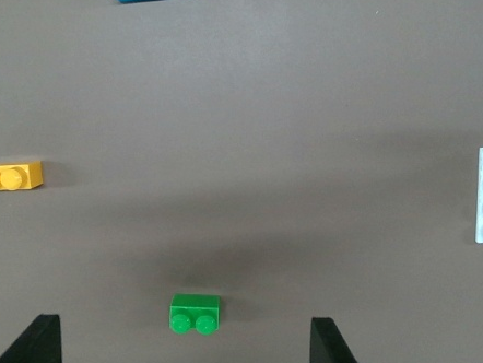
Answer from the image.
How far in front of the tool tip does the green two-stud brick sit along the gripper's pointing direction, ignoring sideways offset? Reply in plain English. Looking down the gripper's axis, the fingertips are behind the green two-stud brick by 36.0 centimeters.
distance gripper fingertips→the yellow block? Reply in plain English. Right now, the yellow block is 42.1 centimeters from the gripper tips.
